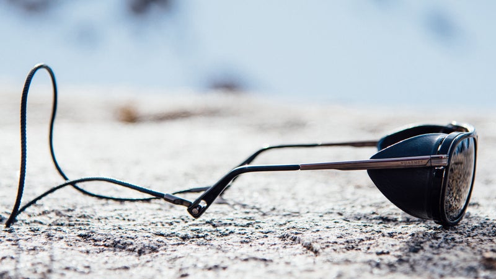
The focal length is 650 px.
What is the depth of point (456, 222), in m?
0.34
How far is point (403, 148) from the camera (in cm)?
32.4
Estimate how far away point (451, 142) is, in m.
0.32
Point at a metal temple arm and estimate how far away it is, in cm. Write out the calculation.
Pixel: (316, 166)
Edges: (188, 207), (446, 155)
Size in pixels = sqrt((446 - 188)^2 + (207 - 155)^2) = 263 px
True size: about 12.9 cm
Distance from the camera = focal length * true size / size in pixels = 650 * 12.9 / 263 = 31.9 cm
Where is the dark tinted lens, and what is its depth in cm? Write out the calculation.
Pixel: (459, 178)
Edges: (451, 220), (469, 137)
Size in pixels = sqrt((469 - 451)^2 + (220 - 137)^2) = 85 px
True size: about 4.4 cm
Distance from the camera = focal length * true size / size in pixels = 650 * 4.4 / 85 = 33.6 cm
